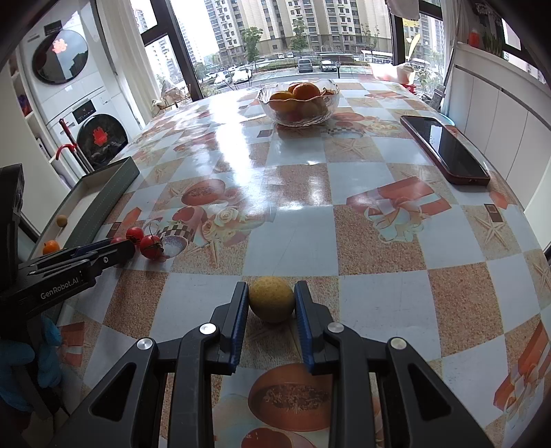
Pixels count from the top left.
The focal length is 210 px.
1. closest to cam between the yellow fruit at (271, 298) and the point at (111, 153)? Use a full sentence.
Out of the yellow fruit at (271, 298) and the point at (111, 153), closest to the camera is the yellow fruit at (271, 298).
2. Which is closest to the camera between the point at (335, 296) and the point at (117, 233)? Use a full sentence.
Checking the point at (335, 296) against the point at (117, 233), the one with less depth is the point at (335, 296).
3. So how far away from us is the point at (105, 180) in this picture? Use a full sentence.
The camera is separated from the point at (105, 180) by 0.320 meters.
